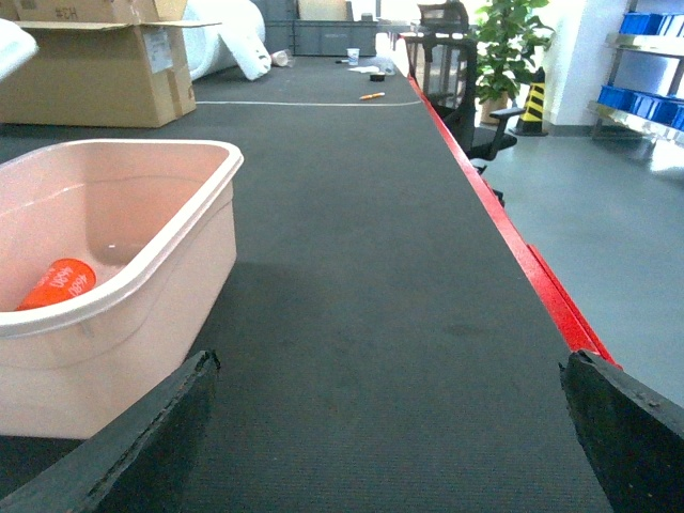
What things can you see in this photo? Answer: A pale bin with an orange item, cardboard boxes, white wrapping, an office chair, a plant, shelves with blue bins
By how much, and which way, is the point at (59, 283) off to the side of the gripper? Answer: left: 0.300 m
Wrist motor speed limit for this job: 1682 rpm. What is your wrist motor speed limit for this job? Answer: 1682 rpm
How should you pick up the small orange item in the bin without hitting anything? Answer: Lower your gripper in from above, keeping clear of the bin's walls, and grip it gently.
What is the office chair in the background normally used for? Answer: Sitting on
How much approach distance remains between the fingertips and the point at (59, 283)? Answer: roughly 0.279 m
